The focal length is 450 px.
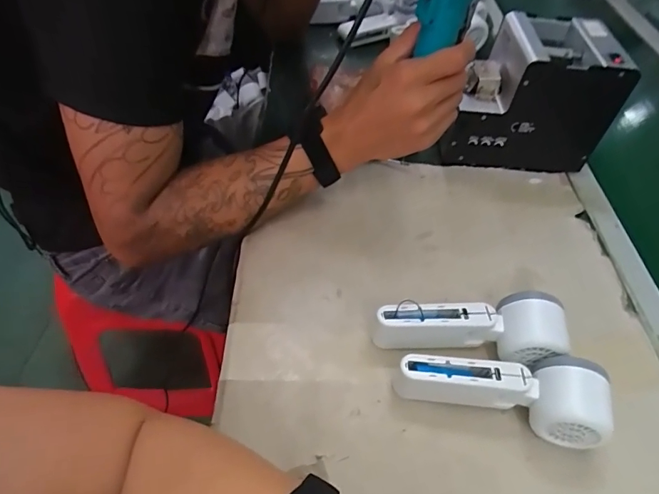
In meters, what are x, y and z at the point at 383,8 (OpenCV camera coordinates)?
(0.088, -0.387, 0.740)

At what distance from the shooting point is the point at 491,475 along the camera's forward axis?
338 mm

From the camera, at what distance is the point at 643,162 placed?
1.24 metres

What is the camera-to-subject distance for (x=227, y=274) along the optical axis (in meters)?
0.58

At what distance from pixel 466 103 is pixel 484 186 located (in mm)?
102

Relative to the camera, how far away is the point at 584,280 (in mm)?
458

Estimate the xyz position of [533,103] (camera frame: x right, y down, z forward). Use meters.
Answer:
(0.226, -0.159, 0.497)

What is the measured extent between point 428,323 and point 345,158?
0.19 metres

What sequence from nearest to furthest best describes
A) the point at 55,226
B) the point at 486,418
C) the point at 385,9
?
the point at 486,418, the point at 55,226, the point at 385,9

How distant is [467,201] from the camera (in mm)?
533

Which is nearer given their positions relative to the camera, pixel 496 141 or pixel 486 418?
pixel 486 418

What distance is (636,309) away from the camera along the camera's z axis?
17.47 inches

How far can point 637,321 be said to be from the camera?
1.425 feet

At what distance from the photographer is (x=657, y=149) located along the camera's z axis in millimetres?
1201

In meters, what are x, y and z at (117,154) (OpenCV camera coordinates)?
(-0.183, -0.080, 0.391)

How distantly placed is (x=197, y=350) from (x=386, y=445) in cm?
70.0

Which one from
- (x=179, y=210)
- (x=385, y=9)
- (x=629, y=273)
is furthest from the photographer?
(x=385, y=9)

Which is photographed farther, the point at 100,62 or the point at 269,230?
the point at 100,62

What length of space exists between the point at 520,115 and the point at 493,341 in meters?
0.27

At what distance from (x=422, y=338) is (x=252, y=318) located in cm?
15.3

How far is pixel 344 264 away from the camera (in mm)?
450

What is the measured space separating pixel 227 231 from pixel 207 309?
19.9cm

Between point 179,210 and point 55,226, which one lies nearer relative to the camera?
point 179,210
